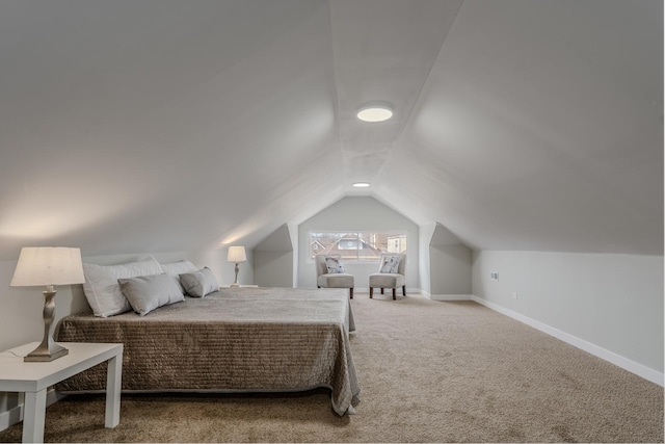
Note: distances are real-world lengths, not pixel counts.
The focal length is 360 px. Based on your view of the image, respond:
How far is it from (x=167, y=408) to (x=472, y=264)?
18.8 ft

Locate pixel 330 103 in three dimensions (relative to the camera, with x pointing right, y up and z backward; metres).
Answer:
(-0.01, 0.86, -2.60)

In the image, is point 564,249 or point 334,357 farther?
point 564,249

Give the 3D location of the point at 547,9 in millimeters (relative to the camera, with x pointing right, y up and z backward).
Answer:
(820, 810, -1371)

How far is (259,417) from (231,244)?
375 centimetres

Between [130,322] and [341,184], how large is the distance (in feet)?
13.4

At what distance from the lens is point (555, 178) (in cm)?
252

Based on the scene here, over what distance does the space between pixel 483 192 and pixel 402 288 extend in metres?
4.06

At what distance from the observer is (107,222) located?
2.42m

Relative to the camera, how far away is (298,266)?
25.8ft

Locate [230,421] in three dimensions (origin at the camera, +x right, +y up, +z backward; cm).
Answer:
(-61, -118, -212)

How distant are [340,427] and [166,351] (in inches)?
48.0

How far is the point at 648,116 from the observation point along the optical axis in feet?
5.11

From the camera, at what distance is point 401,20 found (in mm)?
1666

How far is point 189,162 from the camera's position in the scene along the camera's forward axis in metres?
2.28

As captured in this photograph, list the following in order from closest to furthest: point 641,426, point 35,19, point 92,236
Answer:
point 35,19
point 641,426
point 92,236

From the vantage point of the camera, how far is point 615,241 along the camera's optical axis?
288 centimetres

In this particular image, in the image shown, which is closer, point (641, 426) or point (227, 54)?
point (227, 54)

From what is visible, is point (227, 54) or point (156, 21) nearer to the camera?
point (156, 21)

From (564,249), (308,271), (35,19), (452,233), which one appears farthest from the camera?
(308,271)

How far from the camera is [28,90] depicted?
1157 millimetres

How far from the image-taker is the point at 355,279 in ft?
25.6

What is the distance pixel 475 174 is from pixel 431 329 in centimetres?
210
